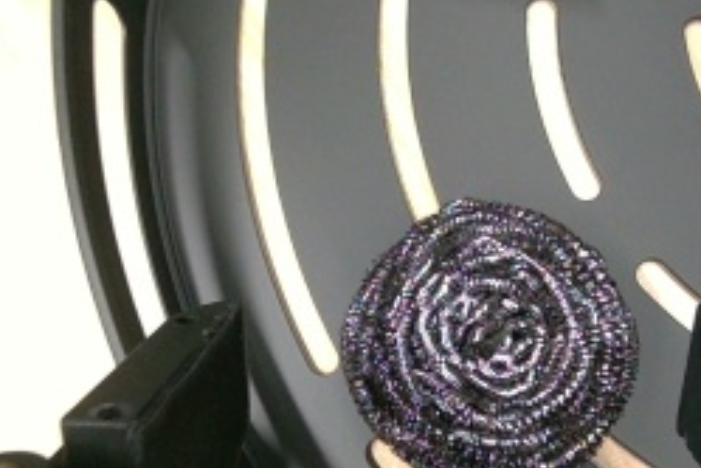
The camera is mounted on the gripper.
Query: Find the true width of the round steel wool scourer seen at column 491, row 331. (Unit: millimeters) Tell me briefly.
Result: 57 mm, roughly.
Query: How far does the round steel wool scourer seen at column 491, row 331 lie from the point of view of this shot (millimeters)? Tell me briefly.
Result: About 118 mm.
